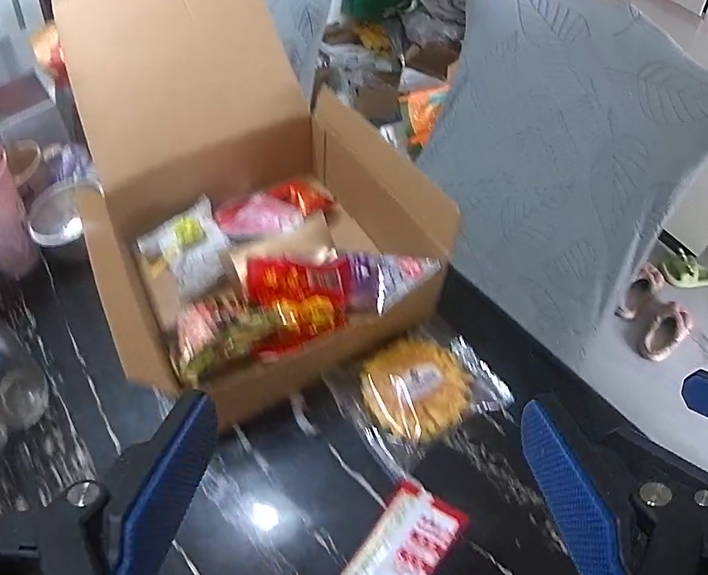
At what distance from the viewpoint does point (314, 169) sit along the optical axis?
53.4cm

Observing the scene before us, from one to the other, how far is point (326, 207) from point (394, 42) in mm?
1718

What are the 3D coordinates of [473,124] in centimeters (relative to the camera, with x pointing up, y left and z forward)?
(25.2, -18.6, 69.0)

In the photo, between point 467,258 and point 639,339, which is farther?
point 639,339

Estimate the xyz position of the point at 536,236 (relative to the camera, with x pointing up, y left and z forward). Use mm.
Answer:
(76, -276, 677)

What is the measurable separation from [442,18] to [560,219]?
1.499 meters

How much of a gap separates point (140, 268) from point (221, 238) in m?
0.103

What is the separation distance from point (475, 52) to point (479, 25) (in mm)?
44

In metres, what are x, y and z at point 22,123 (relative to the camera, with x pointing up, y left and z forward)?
(0.200, 0.417, 0.463)

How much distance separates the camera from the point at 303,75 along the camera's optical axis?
0.631 meters

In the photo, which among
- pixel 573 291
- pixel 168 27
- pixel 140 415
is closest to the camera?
pixel 140 415

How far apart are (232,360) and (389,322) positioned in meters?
0.133

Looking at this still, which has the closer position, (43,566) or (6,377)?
(43,566)

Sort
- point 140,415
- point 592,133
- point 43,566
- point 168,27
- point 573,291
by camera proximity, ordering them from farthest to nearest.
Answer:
point 573,291
point 592,133
point 168,27
point 140,415
point 43,566

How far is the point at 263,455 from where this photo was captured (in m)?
0.357

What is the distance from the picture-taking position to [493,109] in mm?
662

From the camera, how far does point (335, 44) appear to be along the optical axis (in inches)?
78.53

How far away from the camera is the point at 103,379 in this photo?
0.385 metres

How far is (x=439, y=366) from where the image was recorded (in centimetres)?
38.0

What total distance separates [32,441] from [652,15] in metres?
1.665

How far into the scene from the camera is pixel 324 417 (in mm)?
378

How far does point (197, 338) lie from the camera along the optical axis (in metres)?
0.355

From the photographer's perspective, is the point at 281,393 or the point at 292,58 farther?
the point at 292,58
